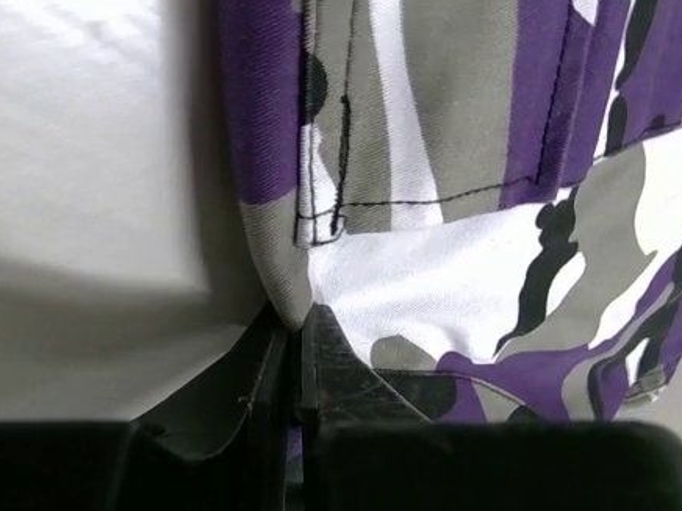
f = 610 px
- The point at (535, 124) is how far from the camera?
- 0.151 m
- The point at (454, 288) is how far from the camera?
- 0.166 m
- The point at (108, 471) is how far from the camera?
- 0.034 m
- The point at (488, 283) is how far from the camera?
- 0.173 m
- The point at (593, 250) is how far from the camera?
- 0.203 m
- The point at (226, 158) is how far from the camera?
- 0.118 m
